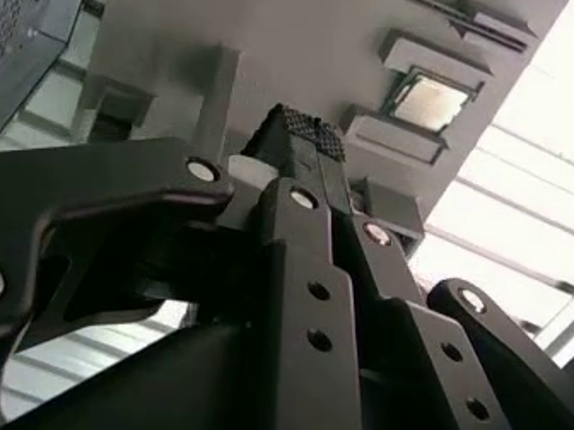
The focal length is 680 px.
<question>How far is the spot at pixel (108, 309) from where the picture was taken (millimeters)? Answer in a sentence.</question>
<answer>Relative to the camera, the spot at pixel (108, 309) sits at a depth of 108 mm.</answer>
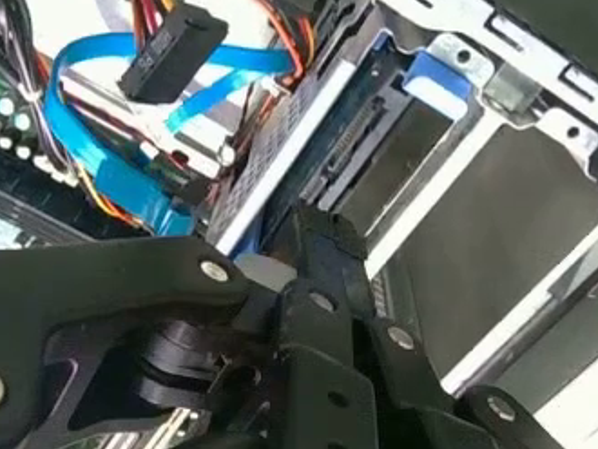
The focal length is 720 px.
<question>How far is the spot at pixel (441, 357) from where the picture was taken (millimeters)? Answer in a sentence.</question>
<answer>Relative to the camera, the spot at pixel (441, 357) sits at a depth of 277 mm.</answer>
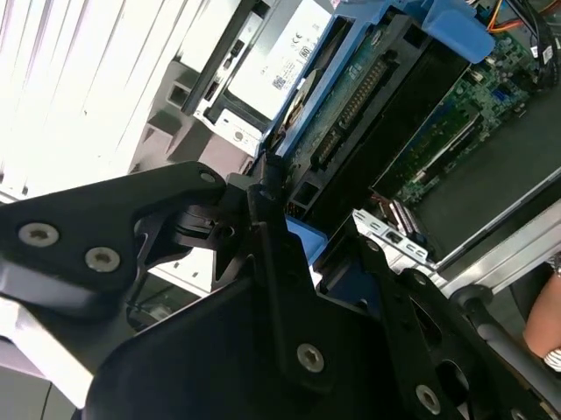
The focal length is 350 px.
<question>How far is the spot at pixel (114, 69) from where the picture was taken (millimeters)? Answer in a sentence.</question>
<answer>Relative to the camera, the spot at pixel (114, 69) sits at a depth of 464 mm.</answer>
